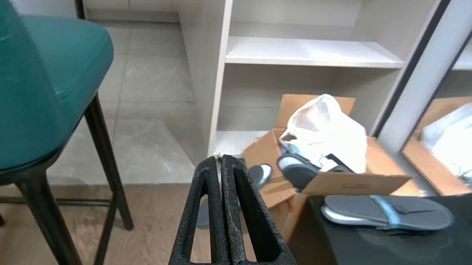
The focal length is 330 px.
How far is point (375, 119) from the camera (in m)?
1.068
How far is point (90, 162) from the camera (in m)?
1.210
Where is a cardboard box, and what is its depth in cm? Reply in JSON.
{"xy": [385, 177], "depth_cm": 73.6}
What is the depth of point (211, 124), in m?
1.022
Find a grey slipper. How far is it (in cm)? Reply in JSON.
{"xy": [392, 212], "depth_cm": 72.2}
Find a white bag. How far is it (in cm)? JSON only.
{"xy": [322, 133], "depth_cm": 94.6}
